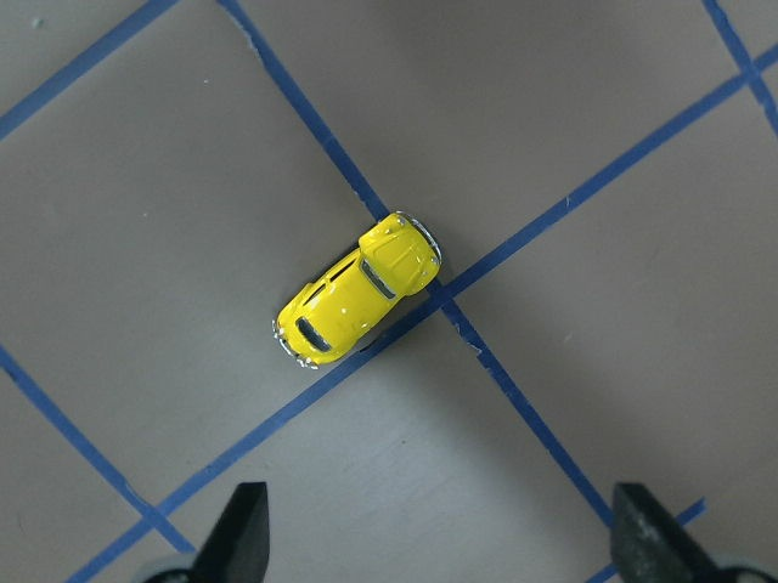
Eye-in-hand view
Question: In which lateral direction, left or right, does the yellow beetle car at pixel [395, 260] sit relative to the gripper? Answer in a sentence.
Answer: To grasp the yellow beetle car at pixel [395, 260], the jaws have to slide left.

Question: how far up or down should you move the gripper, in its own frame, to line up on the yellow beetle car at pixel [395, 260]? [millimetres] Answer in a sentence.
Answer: From the hand camera's perspective, the yellow beetle car at pixel [395, 260] is offset from the gripper centerline by 59 millimeters up.

